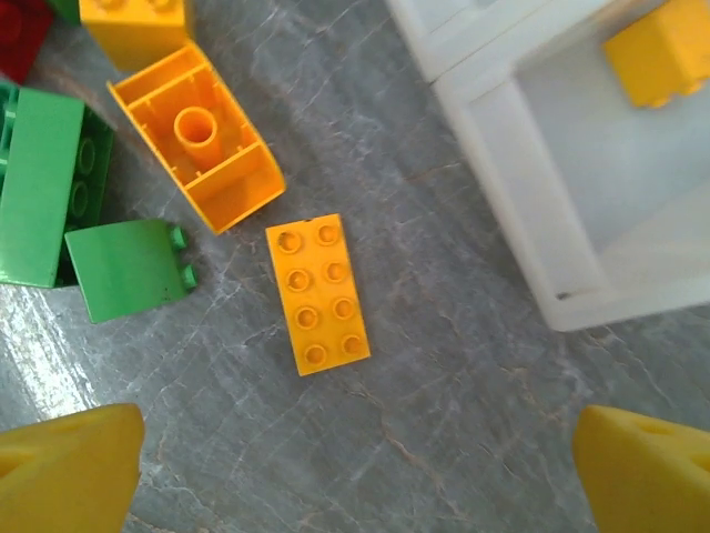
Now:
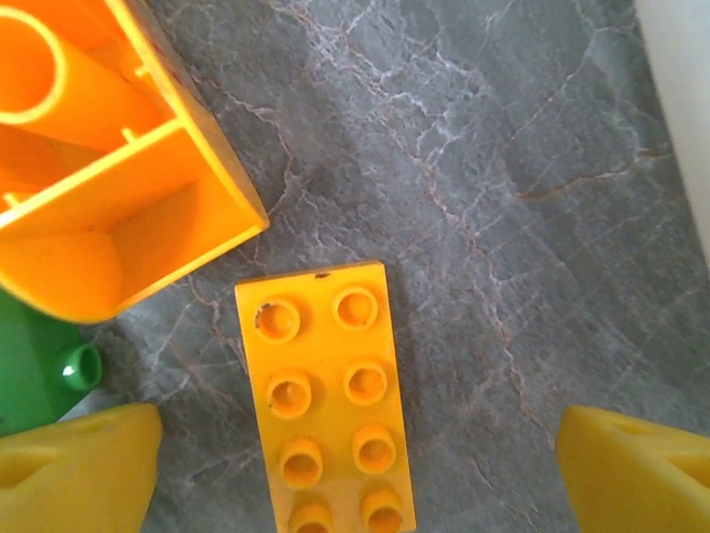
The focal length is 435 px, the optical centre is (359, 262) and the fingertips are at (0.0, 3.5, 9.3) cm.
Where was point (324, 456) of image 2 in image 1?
[317, 311]
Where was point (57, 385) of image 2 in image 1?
[183, 281]
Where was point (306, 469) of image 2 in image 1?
[309, 318]
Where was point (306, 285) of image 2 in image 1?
[301, 225]
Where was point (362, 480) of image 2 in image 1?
[338, 324]
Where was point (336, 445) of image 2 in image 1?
[323, 306]
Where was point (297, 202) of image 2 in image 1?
[291, 189]
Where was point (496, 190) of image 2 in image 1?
[392, 176]
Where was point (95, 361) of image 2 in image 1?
[195, 274]
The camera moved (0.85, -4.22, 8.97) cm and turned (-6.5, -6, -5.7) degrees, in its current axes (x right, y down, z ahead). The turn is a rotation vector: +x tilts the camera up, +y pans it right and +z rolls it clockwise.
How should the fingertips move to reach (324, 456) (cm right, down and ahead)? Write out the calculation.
In image 1: (317, 311)
Lens distortion: small
With the camera's turn undone = (317, 311) rotated by (6.5, 6, 5.7) degrees = (361, 259)
Shift in y = 259 − 456 = -197 px
Pixels from centre = 259 − 262 = -3 px
Depth = (focal length × move down − pixels from centre × move ahead) / shift = (435 × (-4.22) − (-3) × 8.97) / (-197) = (-1835.7 − (-26.91)) / (-197) = -1808.79 / (-197) = 9.2 cm
Right of the camera = (x − centre x) × depth / focal length = (324 − 359) × 9.2 / 435 = -0.7 cm
Down from the camera = (y − centre y) × depth / focal length = (456 − 262) × 9.2 / 435 = 4.1 cm
Offset = (right, down, depth) − fingertips = (-0.7, 4.1, 9.2) − (0.0, 3.5, 9.3) = (-0.7, 0.6, -0.1) cm
Between the fingers? yes
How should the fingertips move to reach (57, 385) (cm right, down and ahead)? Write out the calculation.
In image 1: (183, 281)
Lens distortion: small
With the camera's turn undone = (183, 281) rotated by (6.5, 6, 5.7) degrees = (235, 217)
Shift in x = 235 − 57 = 178 px
Pixels from centre = 235 − 359 = -124 px
Depth = (focal length × move right − pixels from centre × move ahead) / shift = (435 × 0.85 − (-124) × 8.97) / 178 = (369.75 − (-1112.28)) / 178 = 1482.03 / 178 = 8.3 cm
Right of the camera = (x − centre x) × depth / focal length = (57 − 359) × 8.3 / 435 = -5.8 cm
Down from the camera = (y − centre y) × depth / focal length = (385 − 262) × 8.3 / 435 = 2.3 cm
Offset = (right, down, depth) − fingertips = (-5.8, 2.3, 8.3) − (0.0, 3.5, 9.3) = (-5.8, -1.2, -1.0) cm
Between the fingers? no
